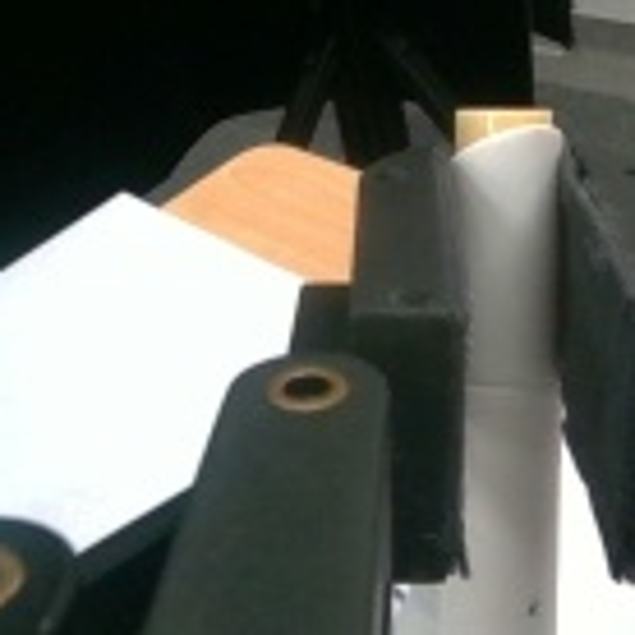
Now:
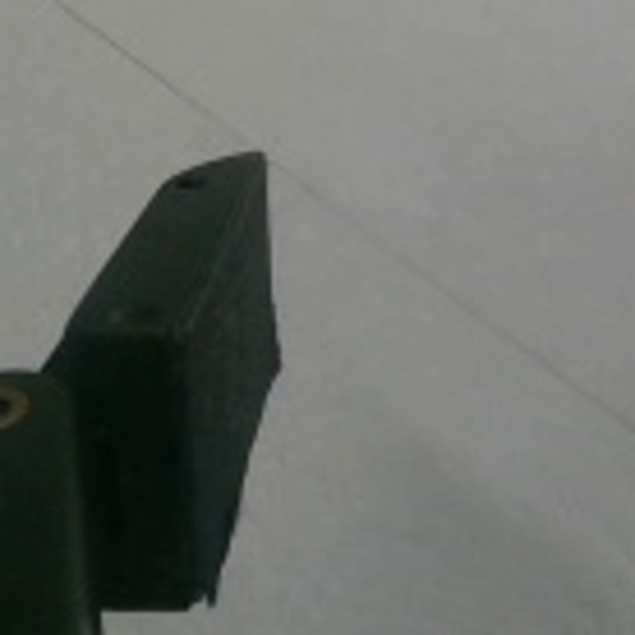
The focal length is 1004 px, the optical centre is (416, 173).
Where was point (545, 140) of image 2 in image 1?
out of view
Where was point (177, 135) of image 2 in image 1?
out of view
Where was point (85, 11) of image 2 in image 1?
out of view
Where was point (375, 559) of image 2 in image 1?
out of view
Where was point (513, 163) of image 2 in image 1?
out of view
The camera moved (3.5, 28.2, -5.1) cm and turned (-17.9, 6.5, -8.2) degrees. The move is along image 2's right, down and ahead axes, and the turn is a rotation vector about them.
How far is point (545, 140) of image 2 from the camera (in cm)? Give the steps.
In image 1: out of view, so can't triangulate
Depth ≈ 19.5 cm
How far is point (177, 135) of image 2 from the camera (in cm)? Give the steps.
In image 1: out of view, so can't triangulate
Depth ≈ 19.3 cm
